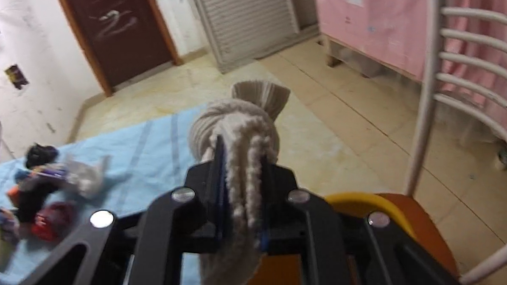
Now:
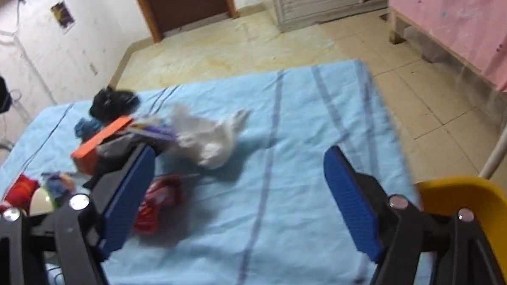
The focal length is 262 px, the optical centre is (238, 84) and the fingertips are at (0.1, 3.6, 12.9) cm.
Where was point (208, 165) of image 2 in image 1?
[86, 195]
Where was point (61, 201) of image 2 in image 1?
[2, 226]
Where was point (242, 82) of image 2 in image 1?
[123, 132]
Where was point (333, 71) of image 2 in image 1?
[187, 116]
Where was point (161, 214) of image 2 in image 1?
[59, 231]
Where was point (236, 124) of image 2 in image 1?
[102, 166]
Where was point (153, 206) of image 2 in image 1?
[48, 223]
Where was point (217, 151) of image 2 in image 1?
[87, 186]
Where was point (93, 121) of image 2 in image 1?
[26, 171]
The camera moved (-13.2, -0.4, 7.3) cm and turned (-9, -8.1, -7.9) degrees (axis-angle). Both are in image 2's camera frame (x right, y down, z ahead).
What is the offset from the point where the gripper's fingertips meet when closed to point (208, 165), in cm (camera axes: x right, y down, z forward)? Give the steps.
Same point in image 1: (86, 195)
Lens distortion: too large to triangulate
Estimated depth ~ 22.0 cm
Right of the camera ~ -2.6 cm
Down from the camera ~ 7.0 cm
From the fingertips = (right, down, depth) - fingertips = (-2.6, 7.0, 22.0) - (0.1, 3.6, 12.9) = (-2.7, 3.4, 9.1) cm
Between the fingers? no
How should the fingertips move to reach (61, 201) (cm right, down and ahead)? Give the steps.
Same point in image 1: (2, 226)
Lens distortion: too large to triangulate
Estimated depth ~ 19.7 cm
Right of the camera ~ -17.7 cm
Down from the camera ~ 11.7 cm
From the fingertips = (right, down, depth) - fingertips = (-17.7, 11.7, 19.7) - (0.1, 3.6, 12.9) = (-17.8, 8.1, 6.8) cm
Between the fingers? no
